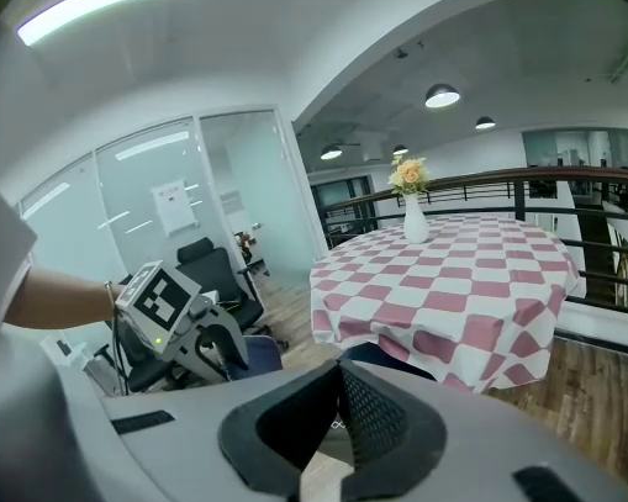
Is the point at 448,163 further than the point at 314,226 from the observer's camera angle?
Yes

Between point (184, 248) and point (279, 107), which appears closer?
point (184, 248)

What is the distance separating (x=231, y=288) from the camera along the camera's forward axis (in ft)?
5.255

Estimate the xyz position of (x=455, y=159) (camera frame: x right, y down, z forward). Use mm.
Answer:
(4151, -2879, 4390)

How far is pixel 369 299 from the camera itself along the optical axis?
1.422 ft

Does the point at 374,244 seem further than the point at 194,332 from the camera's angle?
Yes

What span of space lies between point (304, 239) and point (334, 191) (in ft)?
13.591

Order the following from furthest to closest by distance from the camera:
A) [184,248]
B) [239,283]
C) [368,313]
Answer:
[239,283] > [184,248] > [368,313]

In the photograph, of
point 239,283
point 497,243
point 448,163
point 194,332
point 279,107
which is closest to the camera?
point 194,332

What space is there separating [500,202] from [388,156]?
381.7 centimetres

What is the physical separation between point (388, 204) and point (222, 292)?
642.8 centimetres

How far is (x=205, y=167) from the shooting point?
173.0cm

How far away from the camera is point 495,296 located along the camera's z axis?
0.262 m

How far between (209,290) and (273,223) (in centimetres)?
125.9

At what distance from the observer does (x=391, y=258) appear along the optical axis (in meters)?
0.624

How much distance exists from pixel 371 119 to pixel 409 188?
5.442 metres

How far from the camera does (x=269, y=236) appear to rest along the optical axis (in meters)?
2.612

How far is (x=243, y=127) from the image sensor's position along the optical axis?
1966mm

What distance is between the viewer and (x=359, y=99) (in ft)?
11.743

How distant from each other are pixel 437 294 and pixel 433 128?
637.4 centimetres

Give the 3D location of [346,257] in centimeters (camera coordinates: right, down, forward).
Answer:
(13.9, 2.7, 80.3)

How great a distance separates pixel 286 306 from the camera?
2.263 metres

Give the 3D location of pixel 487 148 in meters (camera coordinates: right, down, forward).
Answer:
(4.679, -3.020, 3.542)
